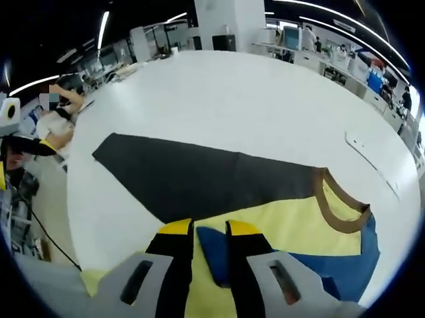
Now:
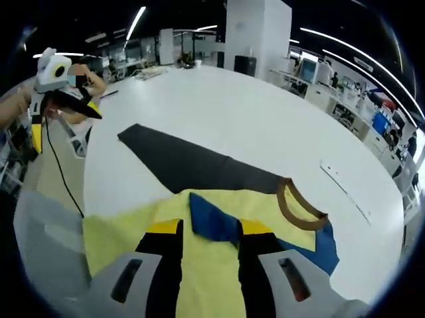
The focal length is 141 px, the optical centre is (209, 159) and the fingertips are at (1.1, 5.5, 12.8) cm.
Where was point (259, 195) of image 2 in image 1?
[295, 203]
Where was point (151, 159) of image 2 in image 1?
[136, 180]
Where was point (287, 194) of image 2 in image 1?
[327, 191]
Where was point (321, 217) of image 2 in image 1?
[364, 210]
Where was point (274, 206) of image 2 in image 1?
[316, 213]
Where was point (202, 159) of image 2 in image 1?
[204, 163]
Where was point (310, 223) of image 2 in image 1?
[354, 222]
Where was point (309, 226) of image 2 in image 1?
[354, 227]
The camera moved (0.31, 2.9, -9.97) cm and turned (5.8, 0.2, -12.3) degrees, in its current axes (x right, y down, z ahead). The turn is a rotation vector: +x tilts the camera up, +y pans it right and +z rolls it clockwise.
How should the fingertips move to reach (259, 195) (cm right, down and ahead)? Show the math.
In image 1: (295, 203)
Lens distortion: too large to triangulate
Depth by eye ≈ 24.7 cm
Right of the camera ≈ 9.3 cm
Down from the camera ≈ 6.7 cm
From the fingertips = (right, down, depth) − fingertips = (9.3, 6.7, 24.7) − (1.1, 5.5, 12.8) = (8.2, 1.2, 11.9) cm
Would closing now pinch that exact spot? no
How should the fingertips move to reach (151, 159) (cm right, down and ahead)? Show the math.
In image 1: (136, 180)
Lens distortion: too large to triangulate
Depth by eye ≈ 31.0 cm
Right of the camera ≈ -13.7 cm
Down from the camera ≈ 0.0 cm
From the fingertips = (right, down, depth) − fingertips = (-13.7, 0.0, 31.0) − (1.1, 5.5, 12.8) = (-14.8, -5.5, 18.2) cm
Would closing now pinch that exact spot? no
